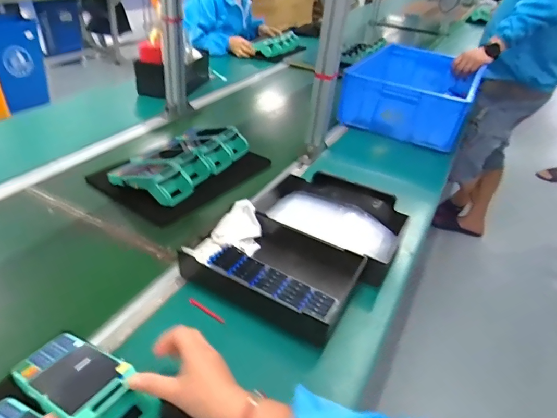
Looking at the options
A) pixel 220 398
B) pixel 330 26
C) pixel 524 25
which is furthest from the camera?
pixel 524 25

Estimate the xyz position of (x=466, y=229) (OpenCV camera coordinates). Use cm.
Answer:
(91.4, 9.8, 199.3)

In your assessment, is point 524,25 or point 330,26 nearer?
point 330,26

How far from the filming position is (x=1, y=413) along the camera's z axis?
40.5 centimetres

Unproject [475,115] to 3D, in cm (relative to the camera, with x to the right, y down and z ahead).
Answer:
(76.5, -36.1, 158.6)

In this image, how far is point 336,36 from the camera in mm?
847

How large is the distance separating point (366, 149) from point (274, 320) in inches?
29.92

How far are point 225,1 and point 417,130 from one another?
3.544 ft

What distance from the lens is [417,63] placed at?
1.44 m

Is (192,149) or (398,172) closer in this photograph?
(192,149)

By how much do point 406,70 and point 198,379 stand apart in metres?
1.36

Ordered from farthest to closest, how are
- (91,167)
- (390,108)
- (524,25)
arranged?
1. (91,167)
2. (524,25)
3. (390,108)

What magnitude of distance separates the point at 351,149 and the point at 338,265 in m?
0.61

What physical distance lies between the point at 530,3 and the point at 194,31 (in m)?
1.25

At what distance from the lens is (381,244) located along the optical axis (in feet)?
2.31

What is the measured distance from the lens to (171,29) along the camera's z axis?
1.04 meters

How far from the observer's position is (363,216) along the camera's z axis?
0.74 metres

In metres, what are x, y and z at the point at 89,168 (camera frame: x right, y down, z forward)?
(-0.753, -0.161, 1.571)

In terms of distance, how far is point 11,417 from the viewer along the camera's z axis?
0.40 metres

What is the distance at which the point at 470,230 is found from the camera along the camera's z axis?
198.6 cm

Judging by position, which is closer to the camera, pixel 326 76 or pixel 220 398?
pixel 220 398

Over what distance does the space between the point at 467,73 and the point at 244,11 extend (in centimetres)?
97.4

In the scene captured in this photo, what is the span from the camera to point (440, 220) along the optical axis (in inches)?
81.12
